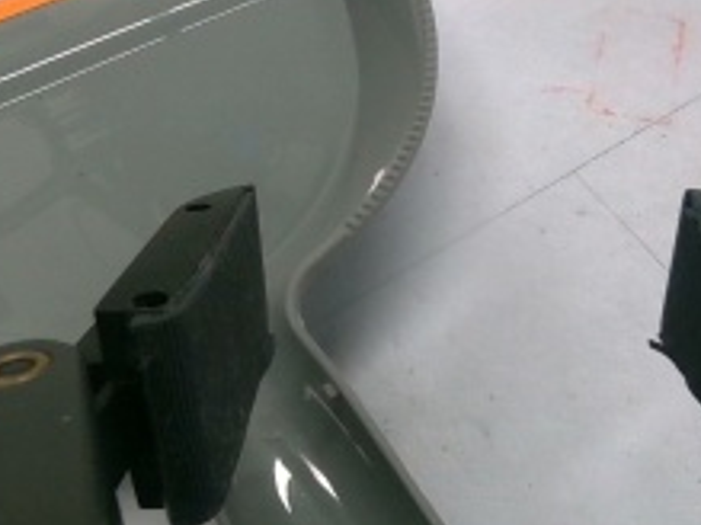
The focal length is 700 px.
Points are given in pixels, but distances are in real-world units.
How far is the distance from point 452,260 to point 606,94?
71mm

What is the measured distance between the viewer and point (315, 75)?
0.661 feet

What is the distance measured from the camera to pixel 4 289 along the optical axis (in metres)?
0.18

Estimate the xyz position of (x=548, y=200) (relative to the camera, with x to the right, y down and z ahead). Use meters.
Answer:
(0.051, -0.016, 0.176)

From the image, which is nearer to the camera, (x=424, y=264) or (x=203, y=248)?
(x=203, y=248)

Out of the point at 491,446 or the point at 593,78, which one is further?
the point at 593,78

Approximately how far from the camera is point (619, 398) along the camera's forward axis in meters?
0.15

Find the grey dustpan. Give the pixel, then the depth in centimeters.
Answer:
[65,158], 19.4 centimeters

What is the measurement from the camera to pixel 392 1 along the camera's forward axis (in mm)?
190

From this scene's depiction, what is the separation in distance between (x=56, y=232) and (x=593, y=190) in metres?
0.14

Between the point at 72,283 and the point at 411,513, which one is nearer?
the point at 411,513

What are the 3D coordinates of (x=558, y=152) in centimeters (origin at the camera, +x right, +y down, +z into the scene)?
(5.6, -3.0, 18.4)

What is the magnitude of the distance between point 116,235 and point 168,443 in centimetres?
11.0

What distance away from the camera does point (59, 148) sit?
0.641ft

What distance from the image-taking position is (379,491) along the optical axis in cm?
11.1

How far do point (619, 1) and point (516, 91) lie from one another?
5.0cm

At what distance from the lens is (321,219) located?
17.0 centimetres

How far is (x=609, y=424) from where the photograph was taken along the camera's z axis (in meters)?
0.15
